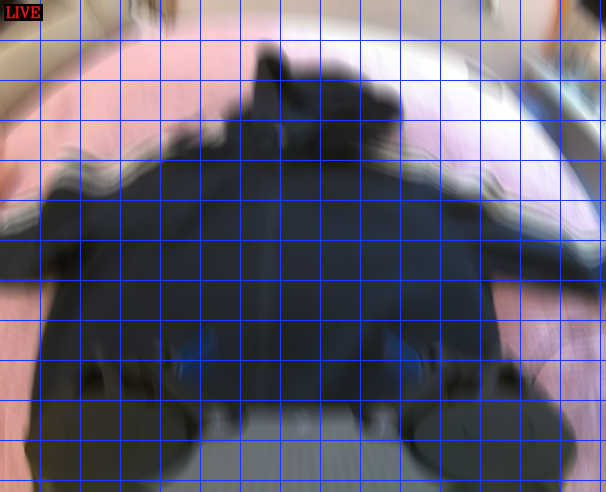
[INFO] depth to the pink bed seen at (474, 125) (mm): 491
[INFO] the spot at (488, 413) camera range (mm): 53
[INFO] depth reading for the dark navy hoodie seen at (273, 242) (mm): 278
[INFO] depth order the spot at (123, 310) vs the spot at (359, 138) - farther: spot at (359, 138)
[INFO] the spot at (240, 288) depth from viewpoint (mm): 251
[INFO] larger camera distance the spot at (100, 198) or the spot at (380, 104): spot at (380, 104)
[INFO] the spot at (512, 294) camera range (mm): 277
